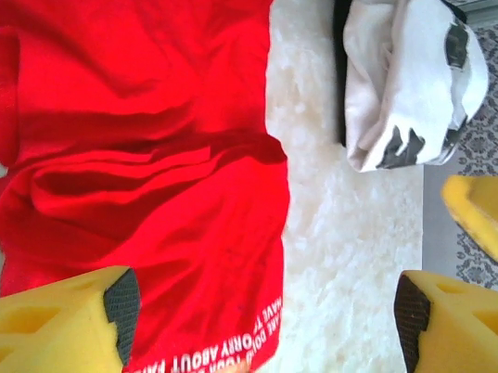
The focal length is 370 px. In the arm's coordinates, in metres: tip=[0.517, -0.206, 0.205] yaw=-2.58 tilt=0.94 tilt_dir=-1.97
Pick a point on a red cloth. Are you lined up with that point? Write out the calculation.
Red cloth: at (122, 38)
Spot straight below the gripper: (55, 220)
Error right in the picture ≈ 0.035 m
Error up in the picture ≈ 0.109 m
Picture right, in the arm's axes = (cos(yaw), sin(yaw)) = (cos(-2.58), sin(-2.58)) = (-0.846, -0.533)
Picture up, in the arm's axes = (-sin(yaw), cos(yaw)) = (0.533, -0.846)
Move = error right × picture right + error up × picture up = 0.035 × (-0.846, -0.533) + 0.109 × (0.533, -0.846) = (0.028, -0.111) m
Target = tip + move = (0.517, -0.206) + (0.028, -0.111) = (0.545, -0.317) m
Length of the move = √(0.028² + (-0.111)²) = 0.114 m
Lined up (within 0.02 m)? 0.114 ≥ 0.02, so no
